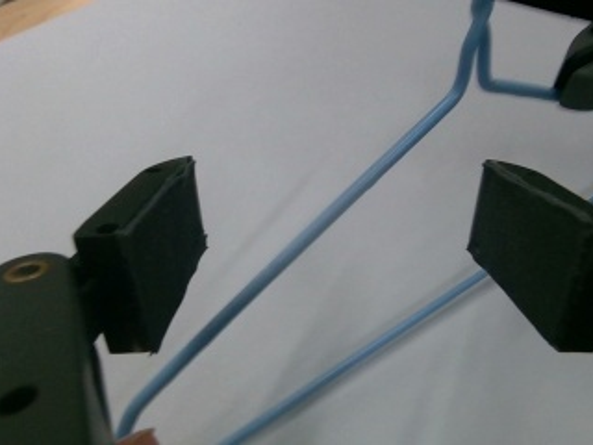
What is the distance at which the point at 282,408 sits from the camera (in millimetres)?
163

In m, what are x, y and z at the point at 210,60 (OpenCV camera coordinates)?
(-0.068, -0.129, 0.322)

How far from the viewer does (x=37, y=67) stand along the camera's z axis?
0.301 m

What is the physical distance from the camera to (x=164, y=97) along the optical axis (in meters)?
0.288

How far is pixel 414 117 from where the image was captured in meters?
0.293

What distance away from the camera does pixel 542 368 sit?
0.179m

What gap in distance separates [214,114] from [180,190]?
19.6 cm

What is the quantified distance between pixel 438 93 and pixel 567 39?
6.87 inches

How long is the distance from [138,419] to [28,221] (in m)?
0.123

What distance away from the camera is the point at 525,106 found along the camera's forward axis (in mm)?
311

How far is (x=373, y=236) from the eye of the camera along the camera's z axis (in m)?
0.222

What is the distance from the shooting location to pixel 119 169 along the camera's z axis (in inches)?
9.53

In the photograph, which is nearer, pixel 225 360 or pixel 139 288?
pixel 139 288

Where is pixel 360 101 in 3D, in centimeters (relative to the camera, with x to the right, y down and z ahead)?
(4.9, -9.2, 30.2)

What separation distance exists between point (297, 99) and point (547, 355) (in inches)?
8.84

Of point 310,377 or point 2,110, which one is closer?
point 310,377

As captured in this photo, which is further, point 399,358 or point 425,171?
point 425,171

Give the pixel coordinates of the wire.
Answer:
(358,190)
